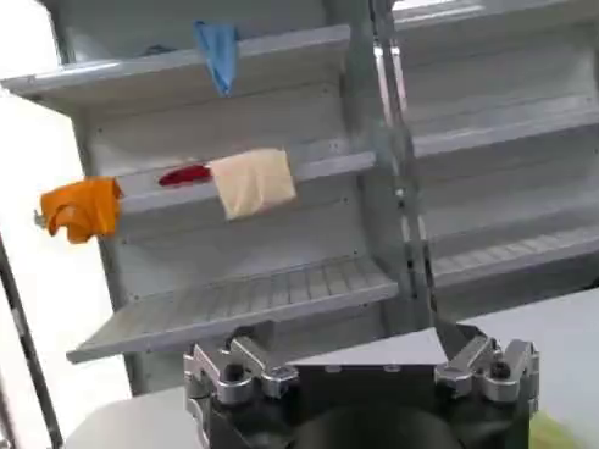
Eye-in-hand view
Measured from the camera, the spot at pixel (110, 280) is 4.7 feet away.
Measured from the camera, the spot at pixel (14, 171) is 5.1 feet away.
Measured from the camera, the spot at pixel (356, 96) is 3.9 feet away.
Measured from the camera, the spot at pixel (87, 405) is 5.4 feet away.
